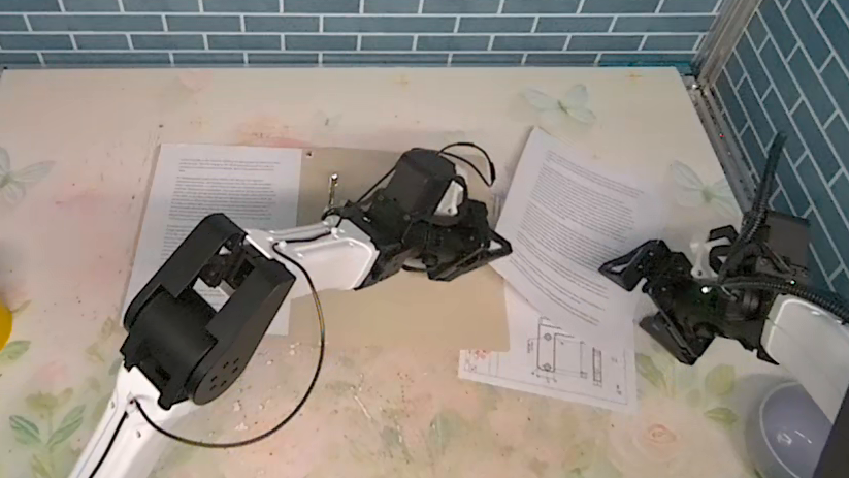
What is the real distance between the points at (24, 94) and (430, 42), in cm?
66.3
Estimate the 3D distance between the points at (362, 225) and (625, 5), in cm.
65.7
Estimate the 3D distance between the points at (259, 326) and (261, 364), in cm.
33.9
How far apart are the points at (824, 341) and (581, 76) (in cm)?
70.9
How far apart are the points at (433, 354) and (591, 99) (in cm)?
53.2
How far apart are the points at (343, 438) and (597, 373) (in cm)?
32.0
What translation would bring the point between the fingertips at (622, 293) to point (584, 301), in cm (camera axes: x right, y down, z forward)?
-2.6, 2.2, 5.7
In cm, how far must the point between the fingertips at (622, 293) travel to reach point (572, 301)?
7.4
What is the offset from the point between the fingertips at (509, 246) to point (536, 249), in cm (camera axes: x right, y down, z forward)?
5.3, 1.3, 6.0
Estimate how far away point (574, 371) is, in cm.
92.1
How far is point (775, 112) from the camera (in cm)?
110.6
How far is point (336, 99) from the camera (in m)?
1.21
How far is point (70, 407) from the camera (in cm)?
88.8
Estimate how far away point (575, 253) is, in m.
1.03
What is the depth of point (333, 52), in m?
1.27
